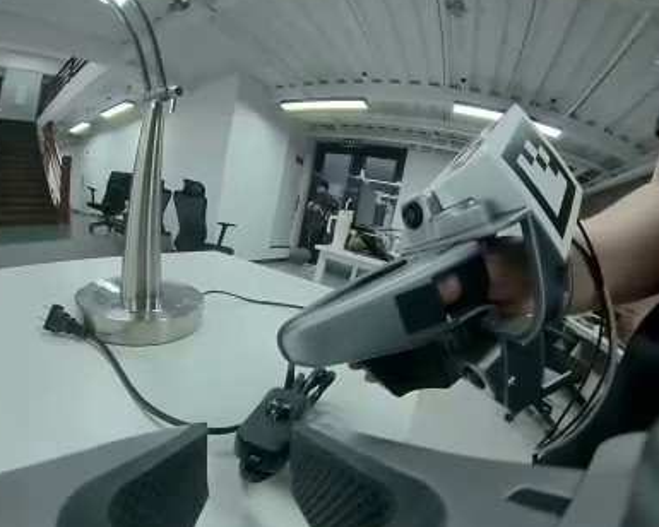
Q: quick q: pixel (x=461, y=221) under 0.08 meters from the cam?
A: No
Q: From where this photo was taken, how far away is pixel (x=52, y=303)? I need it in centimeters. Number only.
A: 19.6
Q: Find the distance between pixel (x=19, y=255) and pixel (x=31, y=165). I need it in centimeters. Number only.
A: 226.1
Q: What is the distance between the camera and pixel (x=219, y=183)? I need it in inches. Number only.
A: 125.1
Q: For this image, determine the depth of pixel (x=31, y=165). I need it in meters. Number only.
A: 2.372
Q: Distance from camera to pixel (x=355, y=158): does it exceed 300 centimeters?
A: Yes
